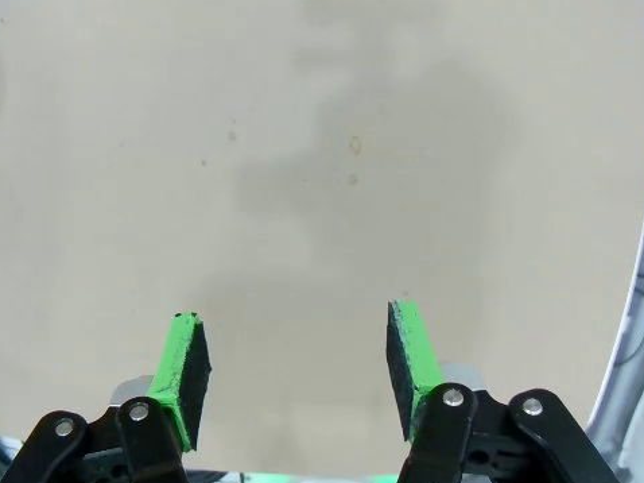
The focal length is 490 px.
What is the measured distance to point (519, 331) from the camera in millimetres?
353

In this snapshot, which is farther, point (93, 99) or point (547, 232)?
point (547, 232)

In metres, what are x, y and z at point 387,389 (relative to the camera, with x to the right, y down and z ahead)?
(0.052, 0.116, 0.371)

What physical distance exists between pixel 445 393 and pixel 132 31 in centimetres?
28.4

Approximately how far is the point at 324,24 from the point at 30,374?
1.239 feet

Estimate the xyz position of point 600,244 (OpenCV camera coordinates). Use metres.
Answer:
(0.210, 0.004, 0.327)

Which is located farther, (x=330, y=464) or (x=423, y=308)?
(x=330, y=464)

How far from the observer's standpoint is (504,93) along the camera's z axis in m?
0.290

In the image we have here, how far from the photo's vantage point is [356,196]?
1.032 ft

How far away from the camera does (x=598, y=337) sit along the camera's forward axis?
0.358 m

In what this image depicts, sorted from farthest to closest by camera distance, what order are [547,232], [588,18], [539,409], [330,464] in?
1. [330,464]
2. [547,232]
3. [588,18]
4. [539,409]

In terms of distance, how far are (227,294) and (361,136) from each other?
0.473ft

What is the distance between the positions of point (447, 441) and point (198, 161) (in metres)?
0.260

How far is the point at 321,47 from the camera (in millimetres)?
281

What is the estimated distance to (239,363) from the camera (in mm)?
362

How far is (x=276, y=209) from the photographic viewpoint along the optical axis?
0.318m

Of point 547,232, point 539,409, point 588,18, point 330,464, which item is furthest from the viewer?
point 330,464

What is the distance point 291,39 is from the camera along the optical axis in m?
0.279

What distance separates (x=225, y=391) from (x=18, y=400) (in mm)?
215

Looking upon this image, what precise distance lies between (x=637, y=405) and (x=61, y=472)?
72.14 inches

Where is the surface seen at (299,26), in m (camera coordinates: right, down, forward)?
(-0.012, -0.130, 0.276)

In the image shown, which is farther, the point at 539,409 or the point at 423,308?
the point at 423,308

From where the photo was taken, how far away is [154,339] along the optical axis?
13.99 inches
